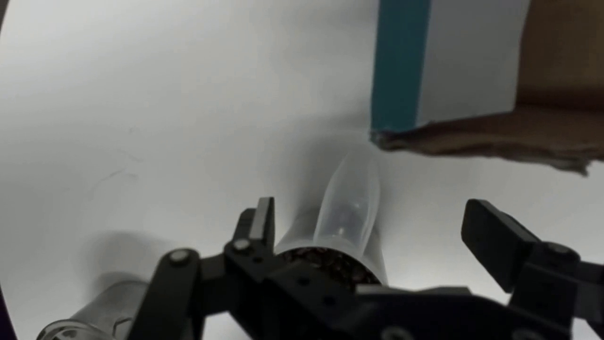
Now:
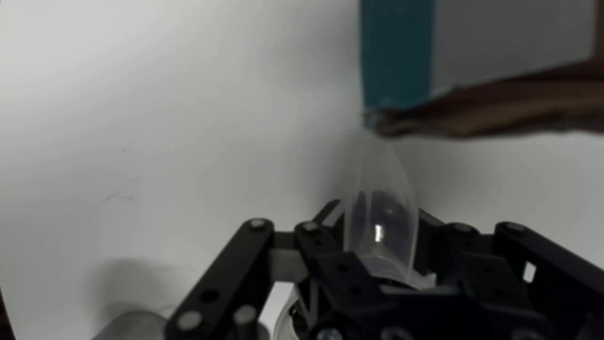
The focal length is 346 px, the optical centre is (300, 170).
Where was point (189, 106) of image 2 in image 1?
[193, 100]
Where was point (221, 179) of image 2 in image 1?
[217, 166]
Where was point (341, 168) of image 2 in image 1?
[323, 164]
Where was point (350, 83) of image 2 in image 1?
[336, 92]
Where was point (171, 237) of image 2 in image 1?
[168, 215]
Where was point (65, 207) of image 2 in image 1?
[68, 183]
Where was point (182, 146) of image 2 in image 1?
[184, 135]
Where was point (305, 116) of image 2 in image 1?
[296, 117]
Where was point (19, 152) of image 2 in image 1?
[26, 129]
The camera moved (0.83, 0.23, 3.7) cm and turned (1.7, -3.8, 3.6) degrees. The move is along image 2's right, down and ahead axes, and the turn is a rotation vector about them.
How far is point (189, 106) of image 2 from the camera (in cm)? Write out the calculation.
Match in image 1: (193, 100)
Lens distortion: small
Without the rotation = (193, 100) rotated by (-1.7, 3.8, -3.6) degrees = (214, 118)
Parallax in x = 214 − 189 = 25 px
Pixels from centre = 214 − 300 = -86 px
Depth = (focal length × move right − pixels from centre × move ahead) ÷ parallax = (346 × 0.83 − (-86) × 3.7) ÷ 25 = (287.18 − (-318.2)) ÷ 25 = 605.38 ÷ 25 = 24.2 cm
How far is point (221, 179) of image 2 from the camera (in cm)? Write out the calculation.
Match in image 1: (217, 166)
Lens distortion: small
Without the rotation = (217, 166) rotated by (-1.7, 3.8, -3.6) degrees = (241, 181)
Parallax in x = 241 − 221 = 20 px
Pixels from centre = 241 − 300 = -59 px
Depth = (focal length × move right − pixels from centre × move ahead) ÷ parallax = (346 × 0.83 − (-59) × 3.7) ÷ 20 = (287.18 − (-218.3)) ÷ 20 = 505.48 ÷ 20 = 25.3 cm
